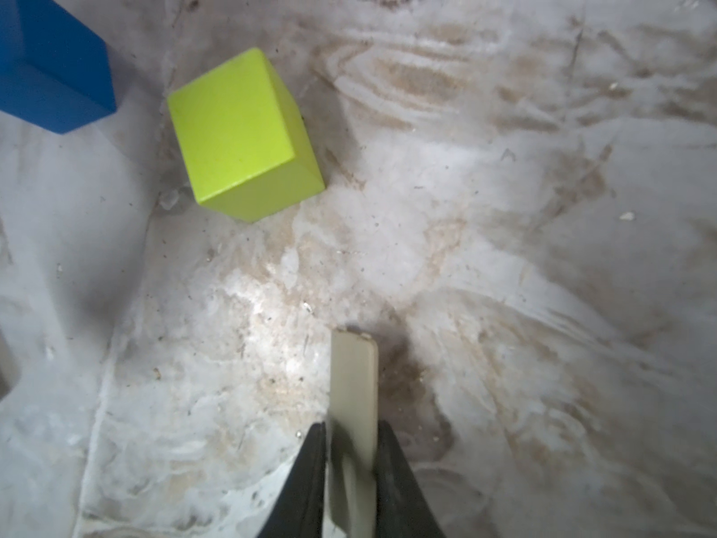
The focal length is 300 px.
Question: If the photo were cut along a vertical line running between the green cube seen at (x=243, y=135) and the blue cube seen at (x=28, y=65), which piece would hold the blue cube seen at (x=28, y=65), the left or right one?
(a) right
(b) left
Answer: b

Question: Suppose the green cube seen at (x=243, y=135) gets nudged to the right in the picture; would it end up more centred?
(a) no
(b) yes
Answer: b

Question: If the blue cube seen at (x=28, y=65) were pushed a little toward the left edge of the frame, would it get farther from the centre?
(a) no
(b) yes
Answer: b

